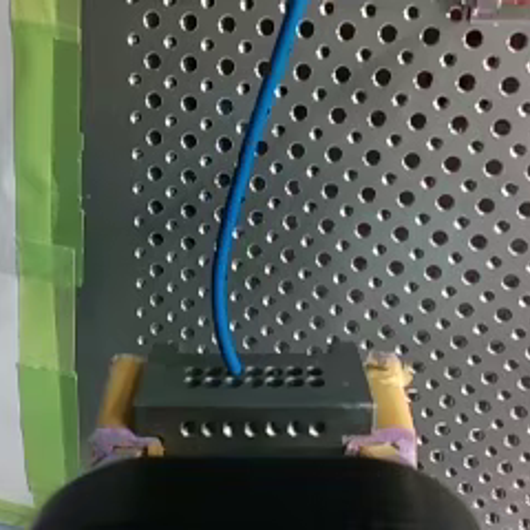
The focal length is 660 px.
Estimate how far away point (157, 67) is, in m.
0.341
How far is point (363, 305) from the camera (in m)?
0.377
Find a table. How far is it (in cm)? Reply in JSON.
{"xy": [460, 274], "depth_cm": 35.7}
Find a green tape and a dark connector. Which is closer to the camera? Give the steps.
Green tape: at (47, 221), depth ≈ 39.8 cm
Dark connector: at (241, 425), depth ≈ 9.3 cm
Compare the depths: 9.3 < 39.8
Closer: dark connector
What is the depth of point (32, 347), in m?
0.441
